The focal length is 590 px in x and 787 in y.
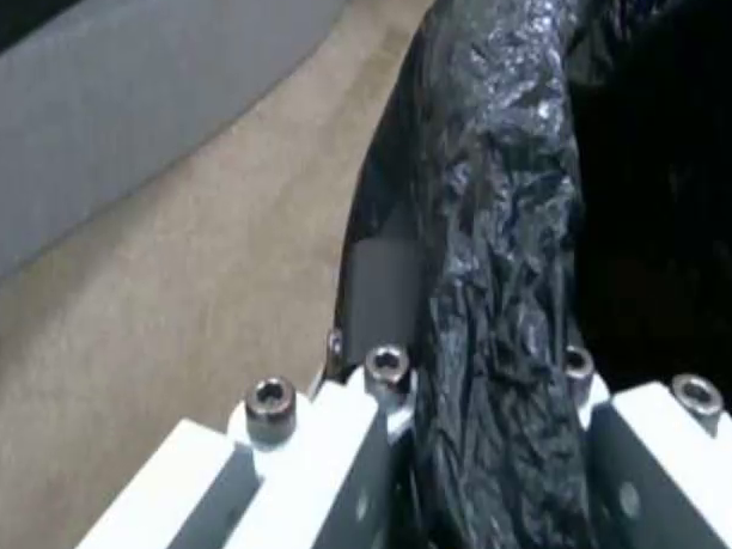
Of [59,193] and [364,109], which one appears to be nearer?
[59,193]

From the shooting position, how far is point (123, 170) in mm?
641

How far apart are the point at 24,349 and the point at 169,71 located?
25.7 centimetres

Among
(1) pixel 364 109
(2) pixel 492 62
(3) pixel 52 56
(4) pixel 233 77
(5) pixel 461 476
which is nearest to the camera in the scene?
(5) pixel 461 476

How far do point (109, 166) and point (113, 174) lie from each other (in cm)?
1.1

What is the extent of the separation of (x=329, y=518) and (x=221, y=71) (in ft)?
2.286

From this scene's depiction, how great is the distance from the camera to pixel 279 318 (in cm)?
61.8

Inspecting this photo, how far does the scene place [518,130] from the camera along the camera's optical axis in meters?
0.105

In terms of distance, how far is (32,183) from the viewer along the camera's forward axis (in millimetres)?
548

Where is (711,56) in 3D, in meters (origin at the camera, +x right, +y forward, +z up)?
(0.109, 0.177, 0.051)

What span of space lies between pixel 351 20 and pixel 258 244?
1.536 feet

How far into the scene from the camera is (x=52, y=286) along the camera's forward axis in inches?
22.80

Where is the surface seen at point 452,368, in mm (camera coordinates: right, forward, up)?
(14, 94, -11)

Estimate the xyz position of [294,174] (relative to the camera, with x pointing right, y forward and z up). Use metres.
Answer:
(-0.089, 0.752, 0.097)

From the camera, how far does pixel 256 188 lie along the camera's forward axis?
2.369ft

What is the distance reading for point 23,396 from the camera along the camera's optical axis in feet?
1.681

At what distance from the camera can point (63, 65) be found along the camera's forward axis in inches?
20.63

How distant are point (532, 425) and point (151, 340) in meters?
0.533

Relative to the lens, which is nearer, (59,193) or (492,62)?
(492,62)

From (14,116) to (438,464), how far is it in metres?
0.530

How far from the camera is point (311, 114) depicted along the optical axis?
83.4 cm

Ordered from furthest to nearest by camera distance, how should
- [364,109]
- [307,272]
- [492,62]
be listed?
1. [364,109]
2. [307,272]
3. [492,62]

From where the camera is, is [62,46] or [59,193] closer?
[62,46]
